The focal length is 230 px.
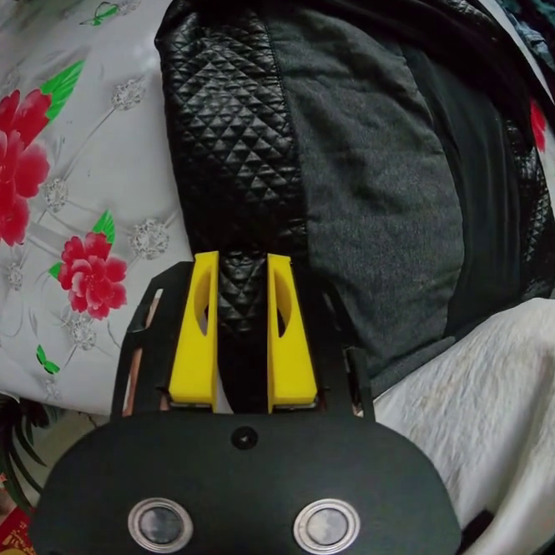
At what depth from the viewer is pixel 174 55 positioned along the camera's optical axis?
12.4 centimetres

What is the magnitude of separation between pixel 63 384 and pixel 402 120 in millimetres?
485

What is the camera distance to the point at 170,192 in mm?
180

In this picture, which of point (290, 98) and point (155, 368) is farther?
point (290, 98)

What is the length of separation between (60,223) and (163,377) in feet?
0.749

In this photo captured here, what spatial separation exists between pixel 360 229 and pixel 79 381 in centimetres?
34.1

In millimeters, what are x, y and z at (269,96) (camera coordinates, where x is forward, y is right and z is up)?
(155, -3, 146)

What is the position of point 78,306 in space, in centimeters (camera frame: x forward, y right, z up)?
(18.5, -20.3, -3.5)

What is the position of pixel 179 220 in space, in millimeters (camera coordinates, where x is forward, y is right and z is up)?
(186, -84, 48)

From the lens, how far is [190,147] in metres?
0.149

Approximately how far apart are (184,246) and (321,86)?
19.1 cm

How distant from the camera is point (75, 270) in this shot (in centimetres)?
18.0

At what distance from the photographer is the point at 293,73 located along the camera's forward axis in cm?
15.9

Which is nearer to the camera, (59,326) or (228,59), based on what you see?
(228,59)

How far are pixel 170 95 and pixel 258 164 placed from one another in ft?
0.306

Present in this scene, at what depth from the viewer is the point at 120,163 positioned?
0.167m

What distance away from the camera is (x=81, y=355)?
0.192 meters

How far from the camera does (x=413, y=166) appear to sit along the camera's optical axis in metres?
0.190

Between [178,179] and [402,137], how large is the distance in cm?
20.9

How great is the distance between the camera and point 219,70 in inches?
5.57

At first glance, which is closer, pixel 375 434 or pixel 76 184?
pixel 375 434
